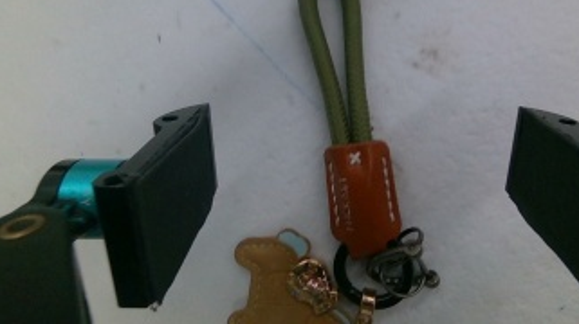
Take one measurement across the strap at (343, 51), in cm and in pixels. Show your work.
Real size ≈ 1.8 cm
Endpoints: (313, 57), (361, 49)
Apparent size = √((361 − 313)² + (57 − 49)²) = 49 px
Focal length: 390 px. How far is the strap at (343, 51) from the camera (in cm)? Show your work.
Distance from the camera = focal length × real size / apparent size = 390 × 1.8 / 49 = 14.3 cm
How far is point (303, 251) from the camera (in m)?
0.140
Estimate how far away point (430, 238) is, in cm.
13.8
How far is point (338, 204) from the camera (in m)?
0.131
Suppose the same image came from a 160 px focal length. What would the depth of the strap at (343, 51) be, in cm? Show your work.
Distance from the camera = focal length × real size / apparent size = 160 × 1.8 / 49 = 5.9 cm
